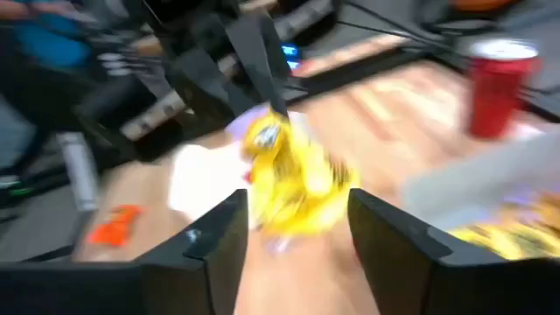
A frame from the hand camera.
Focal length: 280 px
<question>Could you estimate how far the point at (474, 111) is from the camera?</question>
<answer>The depth is 38.1 centimetres.</answer>
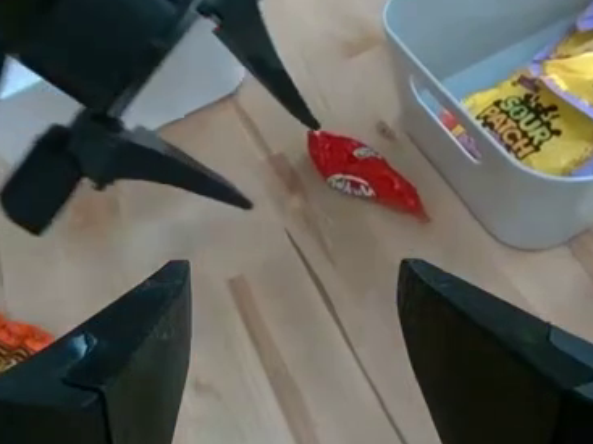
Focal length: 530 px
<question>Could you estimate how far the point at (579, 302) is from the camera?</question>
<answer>The depth is 26.1 centimetres.</answer>
